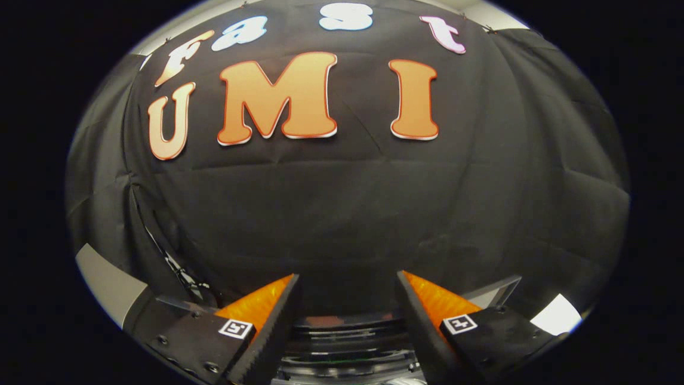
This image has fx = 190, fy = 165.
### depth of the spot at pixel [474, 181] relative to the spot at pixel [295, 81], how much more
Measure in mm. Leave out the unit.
113

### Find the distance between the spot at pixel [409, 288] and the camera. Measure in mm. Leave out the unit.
110

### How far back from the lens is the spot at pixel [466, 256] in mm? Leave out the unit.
705

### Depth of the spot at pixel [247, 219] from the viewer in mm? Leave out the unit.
633

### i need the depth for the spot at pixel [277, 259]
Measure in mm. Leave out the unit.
690

